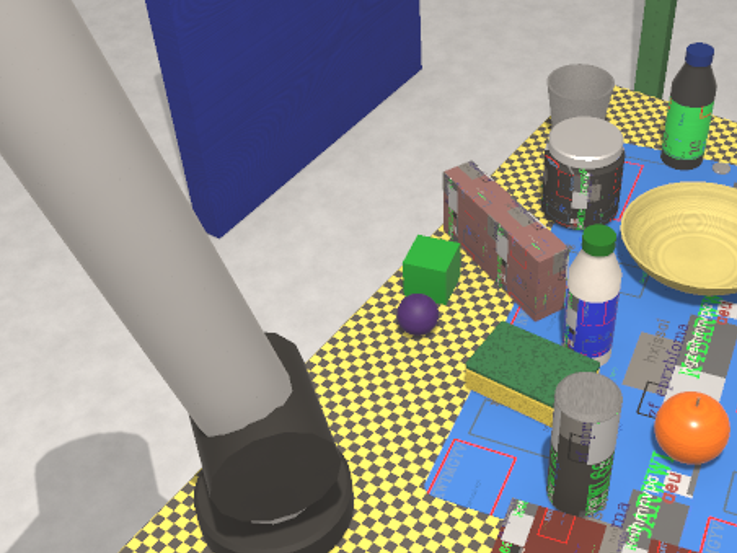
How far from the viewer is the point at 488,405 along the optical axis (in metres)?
1.004

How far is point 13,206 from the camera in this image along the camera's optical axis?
2.526 m

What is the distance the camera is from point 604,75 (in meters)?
1.275

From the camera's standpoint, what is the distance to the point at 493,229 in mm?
1085

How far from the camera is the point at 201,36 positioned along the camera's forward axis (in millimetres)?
2100

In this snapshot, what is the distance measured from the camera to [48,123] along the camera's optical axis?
0.586m

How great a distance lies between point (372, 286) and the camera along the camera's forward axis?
224.5 centimetres

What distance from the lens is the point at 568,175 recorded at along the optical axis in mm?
1131

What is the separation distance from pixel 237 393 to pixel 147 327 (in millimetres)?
95

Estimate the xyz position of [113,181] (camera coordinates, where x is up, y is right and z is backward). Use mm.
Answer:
(55, -148, -624)

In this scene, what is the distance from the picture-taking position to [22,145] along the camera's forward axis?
595 mm

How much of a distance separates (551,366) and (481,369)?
2.59 inches

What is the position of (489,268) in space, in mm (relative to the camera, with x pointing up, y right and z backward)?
(9, 129, -1126)

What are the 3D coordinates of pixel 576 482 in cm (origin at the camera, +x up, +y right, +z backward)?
(-17.0, 17.2, -86.9)
